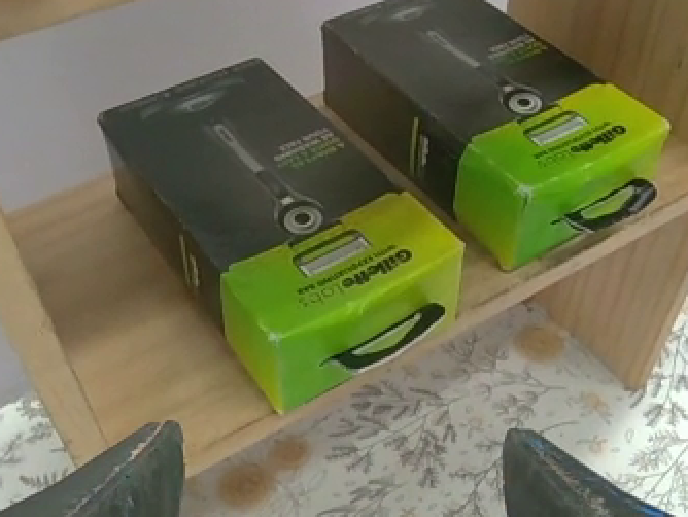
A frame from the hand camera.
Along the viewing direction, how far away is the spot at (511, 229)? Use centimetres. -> Somewhere near 39.6 cm.
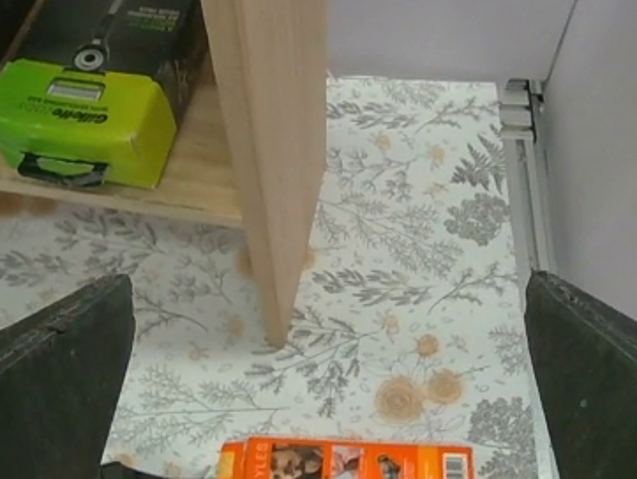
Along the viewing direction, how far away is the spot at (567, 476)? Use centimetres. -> Somewhere near 12.3 cm.
